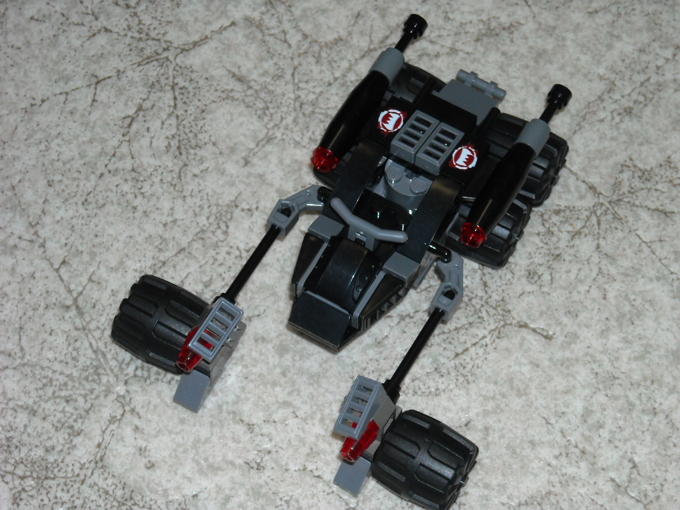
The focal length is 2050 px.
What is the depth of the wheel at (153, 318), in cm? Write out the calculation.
Opposite edges: (119, 306), (187, 334)
Physical size ≈ 2.1 cm
Size in the image = √((187 - 119)² + (334 - 306)²) = 74 px
Distance = focal length × physical size / size in the image = 2050 × 2.1 / 74 = 58.2 cm
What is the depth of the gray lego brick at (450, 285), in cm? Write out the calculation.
Opposite edges: (454, 251), (443, 321)
Physical size ≈ 2.0 cm
Size in the image = √((454 - 443)² + (321 - 251)²) = 71 px
Distance = focal length × physical size / size in the image = 2050 × 2.0 / 71 = 57.7 cm
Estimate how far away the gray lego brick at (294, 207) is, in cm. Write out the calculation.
Opposite edges: (269, 227), (324, 188)
Physical size ≈ 2.0 cm
Size in the image = √((324 - 269)² + (227 - 188)²) = 67 px
Distance = focal length × physical size / size in the image = 2050 × 2.0 / 67 = 61.2 cm
